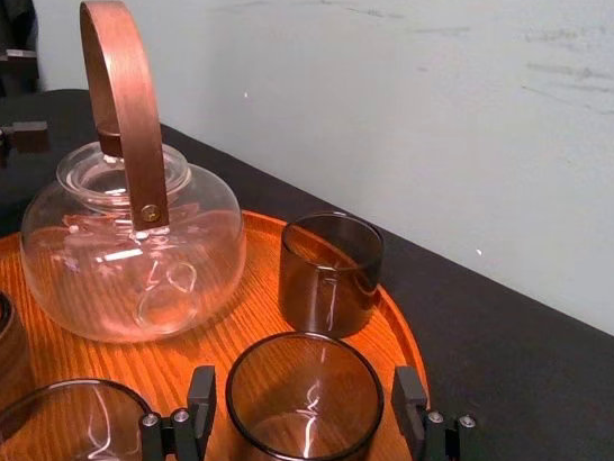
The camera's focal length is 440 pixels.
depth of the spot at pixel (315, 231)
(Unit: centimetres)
About 30.8 centimetres.
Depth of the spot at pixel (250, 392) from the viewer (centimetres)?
I'd say 20.2 centimetres.
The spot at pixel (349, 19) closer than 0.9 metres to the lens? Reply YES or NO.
YES
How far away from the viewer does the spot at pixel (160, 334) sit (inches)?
Roughly 10.1 inches from the viewpoint.
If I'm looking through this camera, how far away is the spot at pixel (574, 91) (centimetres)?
The spot at pixel (574, 91) sits about 29.2 centimetres away.
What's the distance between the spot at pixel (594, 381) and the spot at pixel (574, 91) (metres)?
Looks like 0.184 metres.
